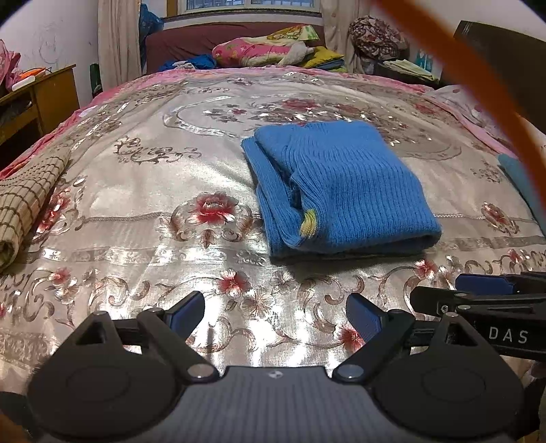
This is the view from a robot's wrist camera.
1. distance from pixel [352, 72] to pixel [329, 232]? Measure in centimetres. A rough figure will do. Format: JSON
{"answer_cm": 211}
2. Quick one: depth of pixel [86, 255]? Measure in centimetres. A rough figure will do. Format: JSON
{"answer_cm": 20}
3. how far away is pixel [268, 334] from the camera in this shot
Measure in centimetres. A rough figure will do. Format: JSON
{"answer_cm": 17}
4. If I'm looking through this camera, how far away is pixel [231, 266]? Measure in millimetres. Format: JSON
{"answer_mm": 210}
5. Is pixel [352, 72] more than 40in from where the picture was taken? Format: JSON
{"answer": true}
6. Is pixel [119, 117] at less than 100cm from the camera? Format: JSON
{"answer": true}
